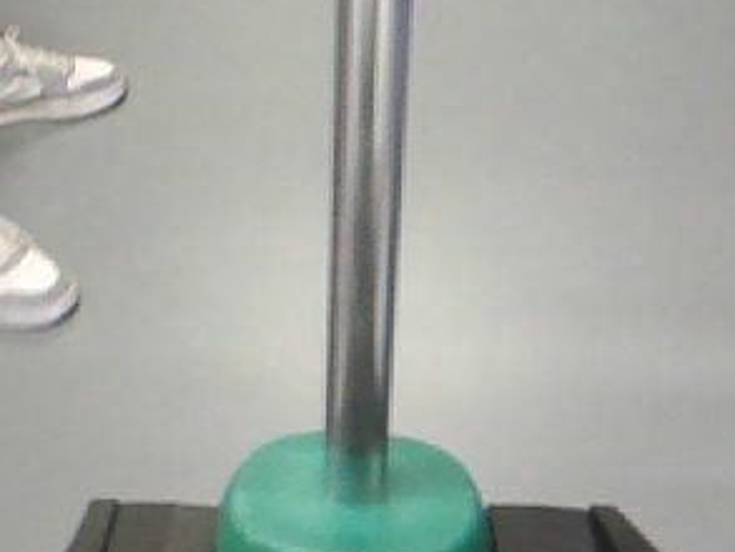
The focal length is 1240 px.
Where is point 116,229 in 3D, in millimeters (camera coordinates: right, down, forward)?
(-338, -63, 1670)

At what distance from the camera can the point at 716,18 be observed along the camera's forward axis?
1979 millimetres

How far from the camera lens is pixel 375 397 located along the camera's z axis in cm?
10.4

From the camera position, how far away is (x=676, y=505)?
1.351 meters

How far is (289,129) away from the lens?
5.931 ft

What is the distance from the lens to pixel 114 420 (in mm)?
1453

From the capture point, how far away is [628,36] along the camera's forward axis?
6.407ft

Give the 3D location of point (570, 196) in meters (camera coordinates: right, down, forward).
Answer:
(0.278, -0.108, 1.695)

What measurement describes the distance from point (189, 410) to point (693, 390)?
1.940 feet

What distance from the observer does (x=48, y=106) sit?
5.962ft

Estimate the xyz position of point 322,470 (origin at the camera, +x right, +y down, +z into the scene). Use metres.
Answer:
(-0.004, 0.017, 0.110)

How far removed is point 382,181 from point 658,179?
1671 millimetres

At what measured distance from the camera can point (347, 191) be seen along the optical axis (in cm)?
10.8

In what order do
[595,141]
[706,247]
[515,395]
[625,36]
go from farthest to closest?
[625,36], [595,141], [706,247], [515,395]

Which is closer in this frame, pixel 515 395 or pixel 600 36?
pixel 515 395

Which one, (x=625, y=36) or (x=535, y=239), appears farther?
(x=625, y=36)

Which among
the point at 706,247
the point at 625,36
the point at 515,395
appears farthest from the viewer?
the point at 625,36

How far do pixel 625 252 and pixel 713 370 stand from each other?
21.4 cm

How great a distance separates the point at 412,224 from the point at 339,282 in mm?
1532

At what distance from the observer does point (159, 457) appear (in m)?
1.412

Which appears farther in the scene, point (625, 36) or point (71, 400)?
point (625, 36)

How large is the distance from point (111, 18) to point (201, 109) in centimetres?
29.2

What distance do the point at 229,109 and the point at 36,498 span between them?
2.285 ft
